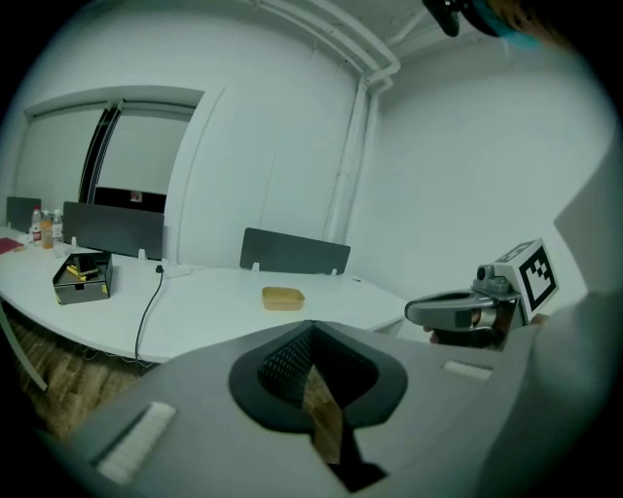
* **the spot at (342,248) distance to camera:** 112 centimetres
* **the spot at (198,339) camera depth:** 28 centimetres
* **the spot at (330,219) range from camera:** 110 centimetres
* **the spot at (282,117) camera range:** 80 centimetres
* **the spot at (221,339) depth:** 32 centimetres
* **real distance the spot at (330,219) to the spot at (291,143):** 62 centimetres
* **3D distance between the spot at (198,339) and the spot at (282,117):** 125 centimetres
